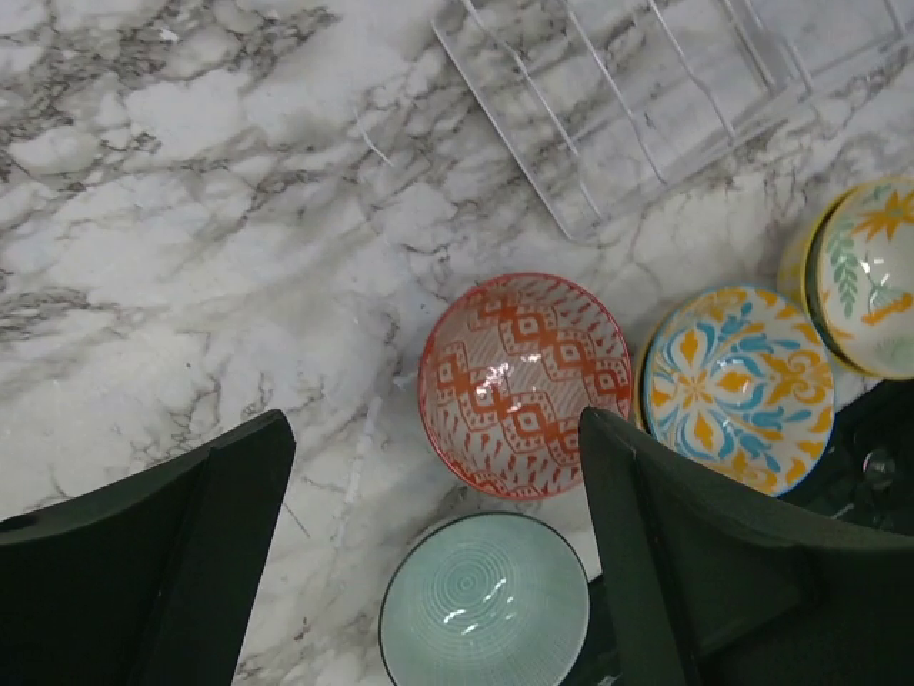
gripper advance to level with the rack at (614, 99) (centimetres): 27.0
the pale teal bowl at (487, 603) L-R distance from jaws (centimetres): 2.2 to the right
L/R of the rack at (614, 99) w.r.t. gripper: right
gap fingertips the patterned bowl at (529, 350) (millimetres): 193
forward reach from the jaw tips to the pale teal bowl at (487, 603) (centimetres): 1.6
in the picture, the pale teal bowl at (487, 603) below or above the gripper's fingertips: below
